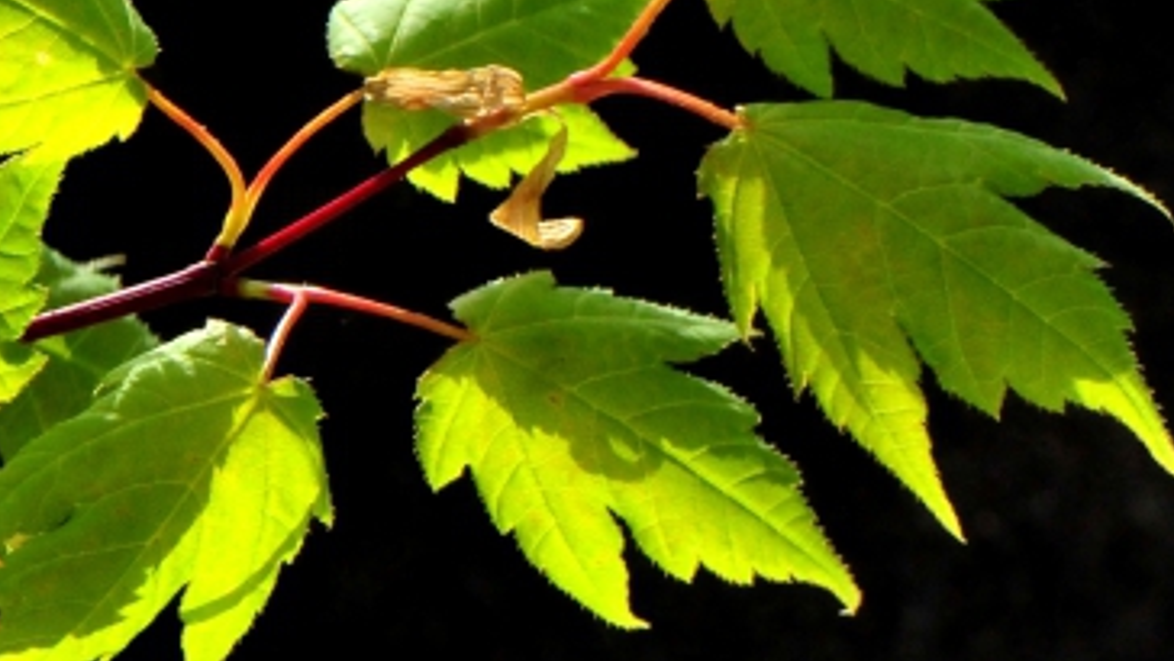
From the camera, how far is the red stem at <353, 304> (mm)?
360 mm

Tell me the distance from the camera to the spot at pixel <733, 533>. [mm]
359 mm

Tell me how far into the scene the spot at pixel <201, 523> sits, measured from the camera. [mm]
356 mm

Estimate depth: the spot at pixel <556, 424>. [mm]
362 mm

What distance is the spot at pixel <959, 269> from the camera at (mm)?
361 mm

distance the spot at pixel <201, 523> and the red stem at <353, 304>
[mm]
23 mm

